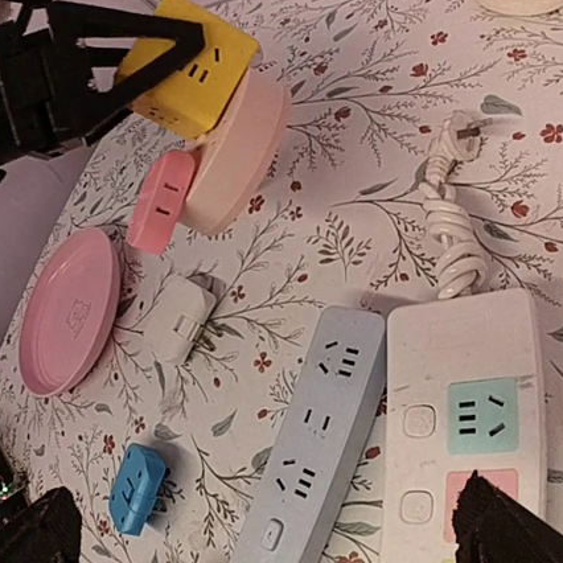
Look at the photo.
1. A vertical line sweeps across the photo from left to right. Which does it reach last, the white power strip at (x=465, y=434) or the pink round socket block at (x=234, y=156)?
The white power strip.
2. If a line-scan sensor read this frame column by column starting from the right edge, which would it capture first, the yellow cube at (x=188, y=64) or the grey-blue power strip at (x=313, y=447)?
The grey-blue power strip.
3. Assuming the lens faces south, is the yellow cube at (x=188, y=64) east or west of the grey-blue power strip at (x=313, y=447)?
East.
